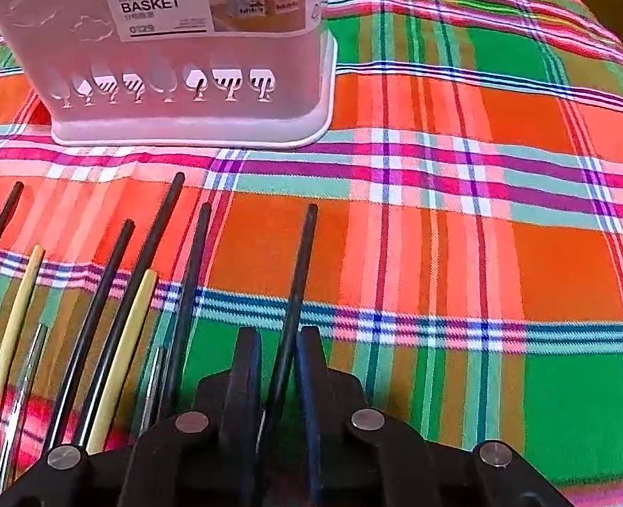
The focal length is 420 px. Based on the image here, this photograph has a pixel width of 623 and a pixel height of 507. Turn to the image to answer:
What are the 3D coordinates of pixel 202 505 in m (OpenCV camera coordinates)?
(-0.019, 0.048, 0.065)

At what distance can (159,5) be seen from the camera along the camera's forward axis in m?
0.12

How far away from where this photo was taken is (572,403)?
4.36 inches

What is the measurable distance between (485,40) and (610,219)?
0.13 metres

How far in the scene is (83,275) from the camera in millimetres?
141

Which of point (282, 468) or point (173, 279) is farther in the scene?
point (173, 279)

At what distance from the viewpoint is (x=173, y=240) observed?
148mm

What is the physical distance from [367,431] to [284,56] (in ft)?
0.41

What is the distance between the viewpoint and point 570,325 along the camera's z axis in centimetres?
12.4

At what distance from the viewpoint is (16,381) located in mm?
119

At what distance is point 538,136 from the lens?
16.9 cm

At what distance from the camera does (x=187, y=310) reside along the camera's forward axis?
13.4cm

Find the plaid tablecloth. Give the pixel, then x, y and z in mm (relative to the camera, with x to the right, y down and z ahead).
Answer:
(513,203), at (81, -19, 151)

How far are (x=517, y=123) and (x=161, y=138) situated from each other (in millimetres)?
168

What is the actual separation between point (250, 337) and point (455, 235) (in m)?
0.08

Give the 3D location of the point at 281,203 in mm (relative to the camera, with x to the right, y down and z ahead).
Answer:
(-11, -19, 156)

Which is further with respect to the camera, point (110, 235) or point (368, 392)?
point (110, 235)
